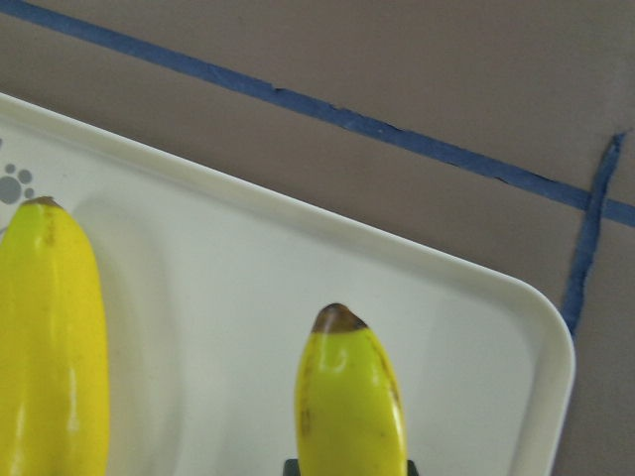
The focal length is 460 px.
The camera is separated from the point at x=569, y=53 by 23.6 centimetres.
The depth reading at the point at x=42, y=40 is 23.9 centimetres.
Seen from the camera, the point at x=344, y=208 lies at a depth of 22.3 centimetres.
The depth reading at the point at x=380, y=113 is 23.1 centimetres.
